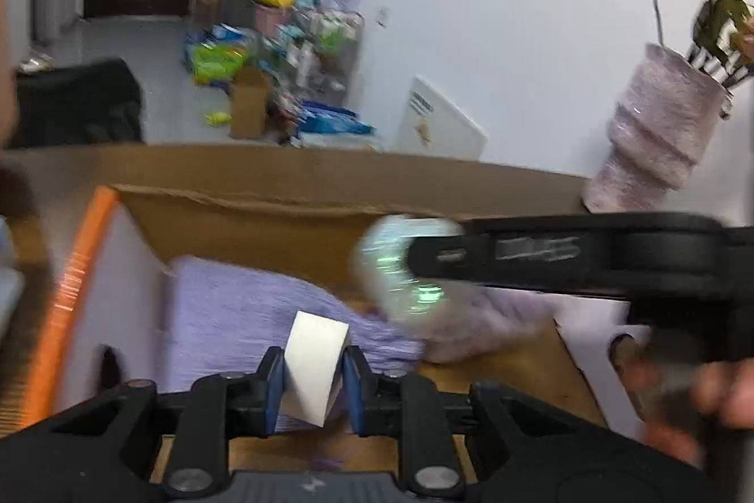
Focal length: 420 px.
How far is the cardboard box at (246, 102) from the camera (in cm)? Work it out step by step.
Real size ≈ 16.5 cm
Edge pixels: (230, 101), (267, 104)
Size in the image = √((267 − 230)² + (104 − 101)²) = 37 px
Depth = focal length × real size ÷ size in the image = 420 × 16.5 ÷ 37 = 187.3 cm
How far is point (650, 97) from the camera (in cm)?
34.3
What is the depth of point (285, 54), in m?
1.891
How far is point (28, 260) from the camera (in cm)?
23.3
